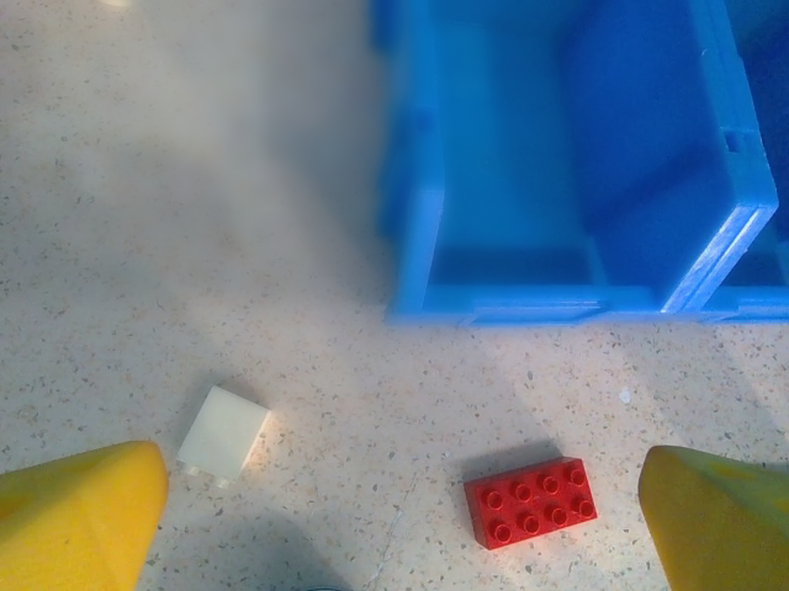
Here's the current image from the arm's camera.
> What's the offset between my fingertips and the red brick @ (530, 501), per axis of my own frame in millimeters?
68mm to the right, 137mm down and 107mm forward
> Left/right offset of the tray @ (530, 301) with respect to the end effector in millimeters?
65mm to the right
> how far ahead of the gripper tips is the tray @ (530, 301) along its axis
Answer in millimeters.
149mm
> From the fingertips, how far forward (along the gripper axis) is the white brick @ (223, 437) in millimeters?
108mm
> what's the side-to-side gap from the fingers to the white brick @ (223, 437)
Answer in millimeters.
87mm to the left
